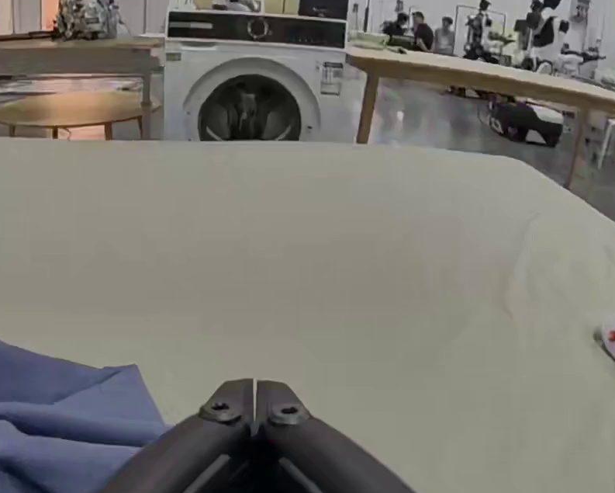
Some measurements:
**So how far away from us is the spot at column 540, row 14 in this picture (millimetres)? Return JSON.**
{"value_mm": 3490}

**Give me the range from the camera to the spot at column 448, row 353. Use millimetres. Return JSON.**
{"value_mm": 398}

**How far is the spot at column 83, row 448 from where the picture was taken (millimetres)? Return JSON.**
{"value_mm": 248}

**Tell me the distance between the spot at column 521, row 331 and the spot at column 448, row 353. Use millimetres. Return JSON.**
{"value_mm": 99}

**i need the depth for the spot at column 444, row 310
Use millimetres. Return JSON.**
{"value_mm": 457}

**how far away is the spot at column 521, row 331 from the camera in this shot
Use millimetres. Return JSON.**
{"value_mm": 432}

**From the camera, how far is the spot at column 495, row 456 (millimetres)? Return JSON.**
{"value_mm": 296}

